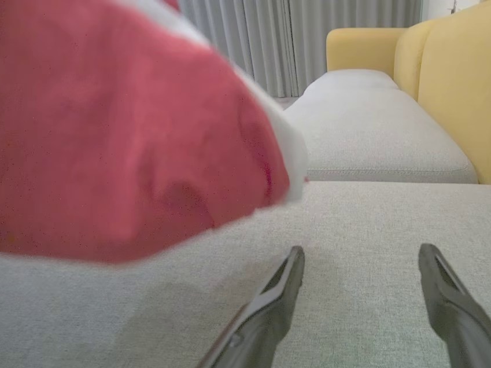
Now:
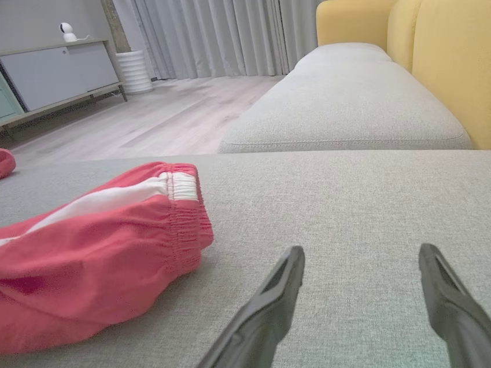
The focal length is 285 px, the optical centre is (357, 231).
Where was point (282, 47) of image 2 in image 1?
[292, 69]
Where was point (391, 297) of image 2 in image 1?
[399, 346]
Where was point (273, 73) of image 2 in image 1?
[283, 94]
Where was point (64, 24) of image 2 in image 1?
hidden
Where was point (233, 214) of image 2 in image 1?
[243, 250]
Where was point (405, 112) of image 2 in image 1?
[412, 143]
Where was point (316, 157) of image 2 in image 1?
[324, 190]
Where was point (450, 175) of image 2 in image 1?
[457, 213]
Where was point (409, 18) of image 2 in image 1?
[416, 49]
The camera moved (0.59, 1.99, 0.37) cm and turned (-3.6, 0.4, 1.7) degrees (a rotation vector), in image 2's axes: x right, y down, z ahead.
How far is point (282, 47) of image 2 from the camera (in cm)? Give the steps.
In image 1: (292, 69)
Lens distortion: small
Without the rotation = (292, 69) rotated by (3.6, -0.4, -1.7) degrees = (282, 46)
Disparity in y = 46 - 47 = -1 px, too small to triangulate
Depth by eye ~ 318.5 cm
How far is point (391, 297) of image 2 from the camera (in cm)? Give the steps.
In image 1: (399, 346)
Lens distortion: small
Without the rotation = (399, 346) rotated by (3.6, -0.4, -1.7) degrees = (399, 324)
Disparity in y = 324 - 297 = 27 px
Pixels from centre = 324 - 231 = 93 px
Depth = (focal length * move down - pixels from centre * move ahead) / disparity = (285 * 1.99 - 93 * 0.37) / 27 = (567.15 - 34.41) / 27 = 532.74 / 27 = 19.7 cm
